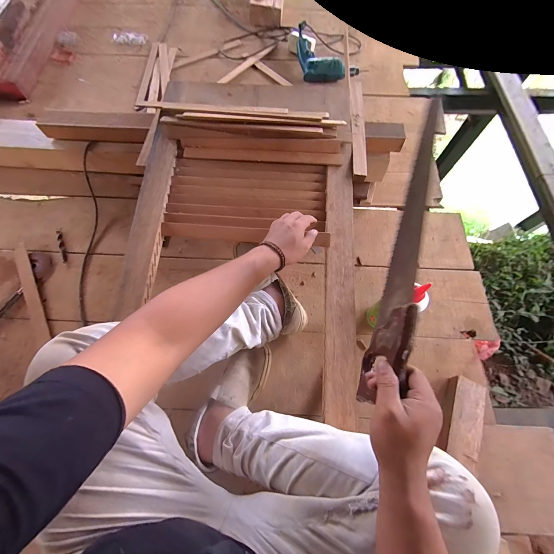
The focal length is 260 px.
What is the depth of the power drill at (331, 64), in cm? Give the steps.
Opposite edges: (299, 23), (358, 75)
True span ≈ 31.0 cm
Span in the image = √((358 − 299)² + (75 − 23)²) = 79 px
Distance from the camera = focal length × true span ÷ span in the image = 260 × 31.0 ÷ 79 = 102.0 cm
